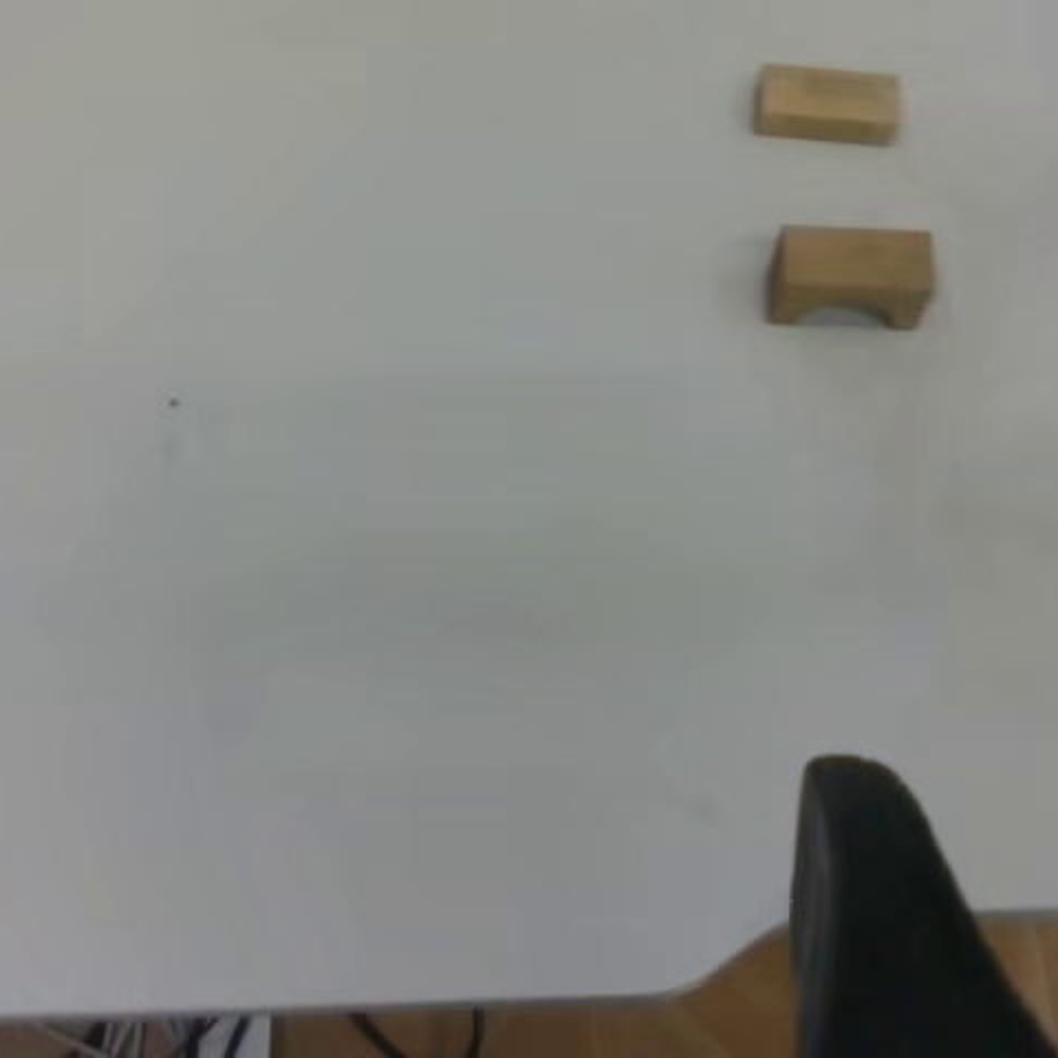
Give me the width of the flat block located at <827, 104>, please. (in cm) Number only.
3.1

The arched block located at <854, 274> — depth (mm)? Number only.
551

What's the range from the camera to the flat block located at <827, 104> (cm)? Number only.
61.1

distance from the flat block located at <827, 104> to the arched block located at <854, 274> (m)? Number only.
0.106

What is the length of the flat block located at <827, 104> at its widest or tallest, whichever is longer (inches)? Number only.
2.5

